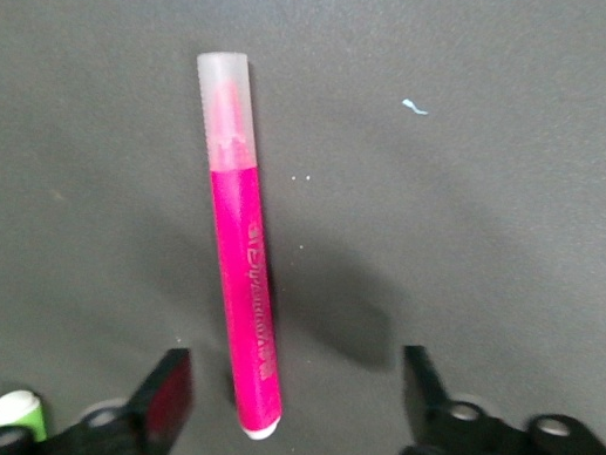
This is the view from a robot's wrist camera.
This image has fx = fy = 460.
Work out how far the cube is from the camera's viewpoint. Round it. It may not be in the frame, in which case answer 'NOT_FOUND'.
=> NOT_FOUND
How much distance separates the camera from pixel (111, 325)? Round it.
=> 18 cm
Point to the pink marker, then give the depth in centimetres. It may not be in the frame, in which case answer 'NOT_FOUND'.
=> (238, 266), 15 cm
